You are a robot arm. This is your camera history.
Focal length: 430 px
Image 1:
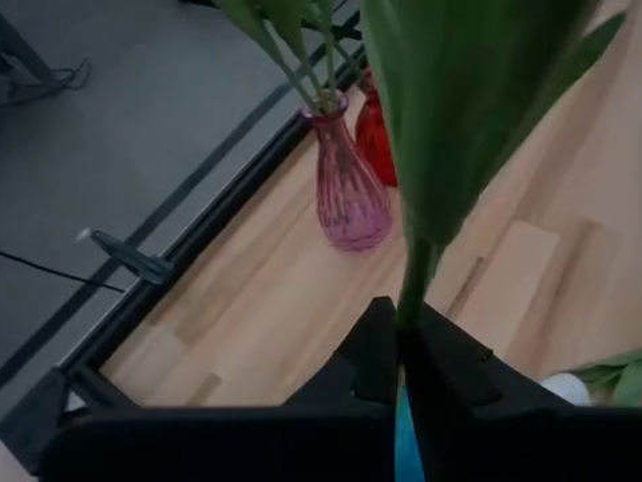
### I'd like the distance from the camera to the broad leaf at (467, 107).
0.07 m.

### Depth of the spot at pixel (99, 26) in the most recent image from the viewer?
2.67 m.

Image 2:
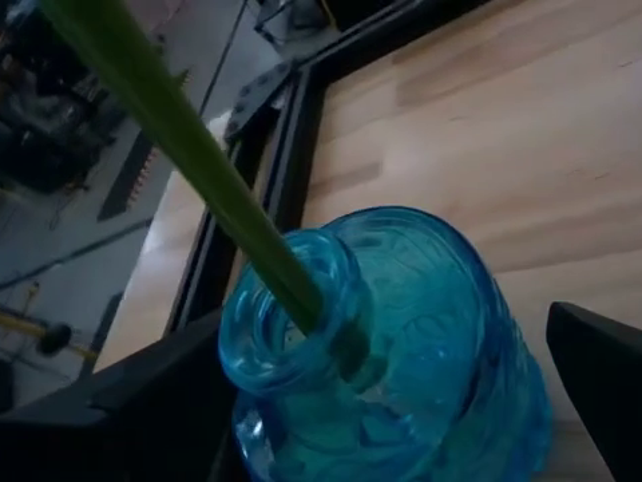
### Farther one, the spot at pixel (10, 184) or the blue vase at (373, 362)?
The spot at pixel (10, 184).

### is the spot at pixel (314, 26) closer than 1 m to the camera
No.

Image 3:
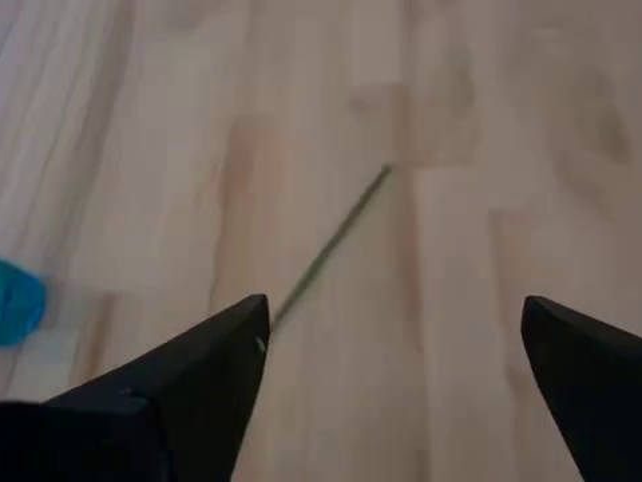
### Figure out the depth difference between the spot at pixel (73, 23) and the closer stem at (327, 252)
0.16 m.

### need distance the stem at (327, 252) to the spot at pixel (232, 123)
0.14 m.

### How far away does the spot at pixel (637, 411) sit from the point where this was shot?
0.06 m.

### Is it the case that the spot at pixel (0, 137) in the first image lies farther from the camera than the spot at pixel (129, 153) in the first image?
Yes.

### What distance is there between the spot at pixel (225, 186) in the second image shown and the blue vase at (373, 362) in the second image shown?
0.04 m.

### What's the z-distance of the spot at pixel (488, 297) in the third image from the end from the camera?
0.35 m.

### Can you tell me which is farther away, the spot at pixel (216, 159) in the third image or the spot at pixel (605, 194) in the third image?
The spot at pixel (216, 159) in the third image.

